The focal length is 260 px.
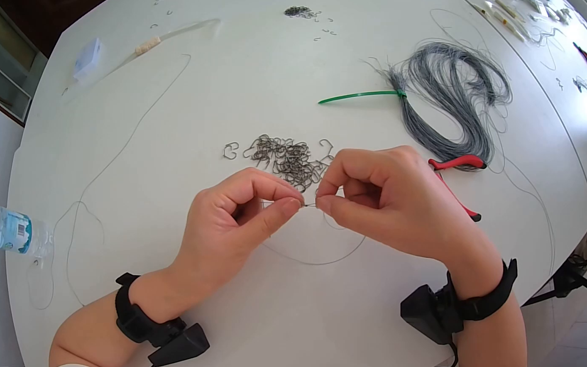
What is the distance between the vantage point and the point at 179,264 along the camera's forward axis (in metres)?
0.189

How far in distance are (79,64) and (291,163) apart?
55.5cm

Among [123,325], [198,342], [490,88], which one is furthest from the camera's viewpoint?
[490,88]

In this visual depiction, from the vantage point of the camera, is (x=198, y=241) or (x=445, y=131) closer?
(x=198, y=241)

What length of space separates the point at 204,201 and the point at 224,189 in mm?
18

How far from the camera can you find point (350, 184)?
0.658 feet

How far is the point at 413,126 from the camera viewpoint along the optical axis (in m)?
0.290

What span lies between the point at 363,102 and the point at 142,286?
1.041 ft

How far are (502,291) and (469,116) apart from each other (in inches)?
9.49

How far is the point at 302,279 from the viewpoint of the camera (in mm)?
245

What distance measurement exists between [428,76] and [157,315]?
436 millimetres

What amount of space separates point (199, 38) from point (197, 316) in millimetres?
417

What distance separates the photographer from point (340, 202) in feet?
0.610

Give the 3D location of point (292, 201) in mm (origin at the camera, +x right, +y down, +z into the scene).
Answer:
(-1, 14, 200)

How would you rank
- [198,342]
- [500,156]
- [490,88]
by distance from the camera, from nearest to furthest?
[198,342] < [500,156] < [490,88]

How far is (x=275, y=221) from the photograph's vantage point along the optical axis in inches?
7.80

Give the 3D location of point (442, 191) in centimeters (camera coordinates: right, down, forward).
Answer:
(10.4, 0.4, 16.0)

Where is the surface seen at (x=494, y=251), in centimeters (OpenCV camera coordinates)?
(15.7, 5.0, 15.1)

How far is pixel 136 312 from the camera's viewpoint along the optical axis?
0.176 meters

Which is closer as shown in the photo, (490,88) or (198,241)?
(198,241)

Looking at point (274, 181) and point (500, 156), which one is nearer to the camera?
point (274, 181)

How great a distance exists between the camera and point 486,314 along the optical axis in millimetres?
152

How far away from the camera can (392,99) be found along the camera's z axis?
305 millimetres
